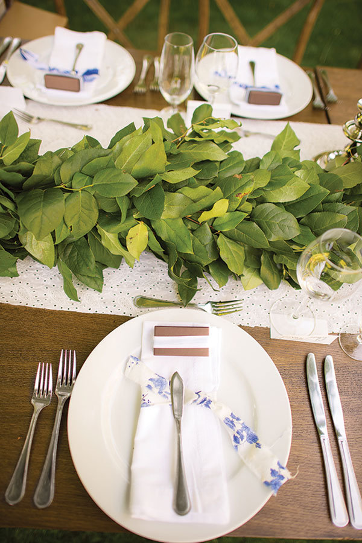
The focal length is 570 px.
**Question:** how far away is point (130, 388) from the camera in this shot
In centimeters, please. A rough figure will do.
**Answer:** 76 cm

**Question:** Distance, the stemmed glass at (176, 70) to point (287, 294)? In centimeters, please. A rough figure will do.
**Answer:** 48 cm

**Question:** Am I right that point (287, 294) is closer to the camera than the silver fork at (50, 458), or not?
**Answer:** no

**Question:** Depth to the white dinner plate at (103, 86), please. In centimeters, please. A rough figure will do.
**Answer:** 119 cm

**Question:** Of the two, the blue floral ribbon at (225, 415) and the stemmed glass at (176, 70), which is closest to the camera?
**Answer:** the blue floral ribbon

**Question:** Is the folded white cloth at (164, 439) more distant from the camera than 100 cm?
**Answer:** no

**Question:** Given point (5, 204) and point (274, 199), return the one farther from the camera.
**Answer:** point (274, 199)

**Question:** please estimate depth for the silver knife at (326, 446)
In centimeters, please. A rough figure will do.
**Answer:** 74 cm

